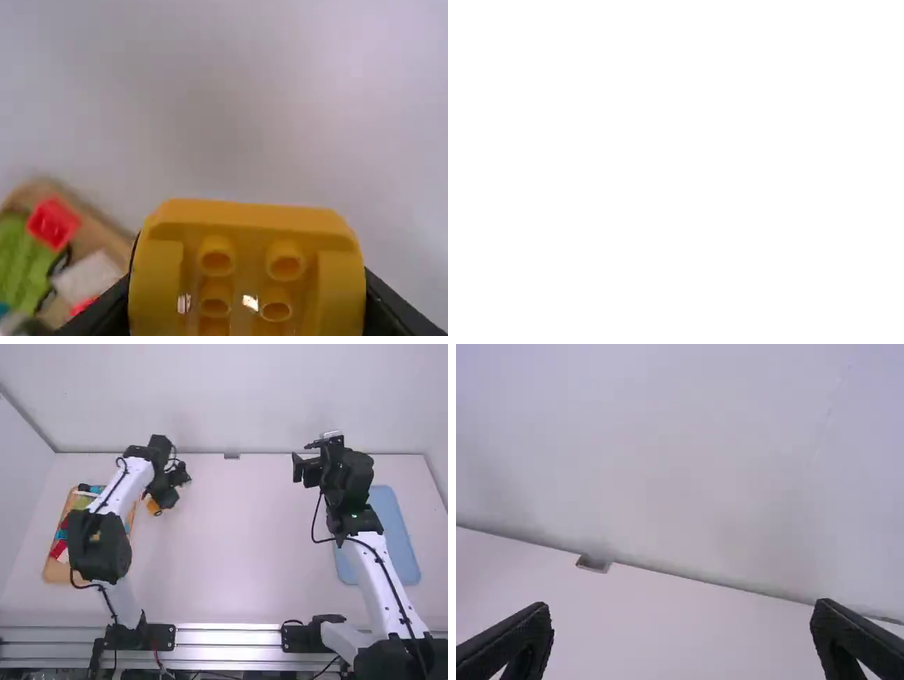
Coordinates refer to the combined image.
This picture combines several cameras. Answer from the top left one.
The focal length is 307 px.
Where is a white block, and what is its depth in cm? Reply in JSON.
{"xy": [90, 278], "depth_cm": 26.8}
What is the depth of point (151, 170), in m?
0.237
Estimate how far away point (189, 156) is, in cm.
22.8
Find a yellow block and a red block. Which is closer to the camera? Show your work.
Yellow block: at (246, 291), depth ≈ 7.4 cm
Red block: at (54, 222), depth ≈ 24.0 cm
Comparison: 7.4 < 24.0
Answer: yellow block
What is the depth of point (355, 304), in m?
0.068
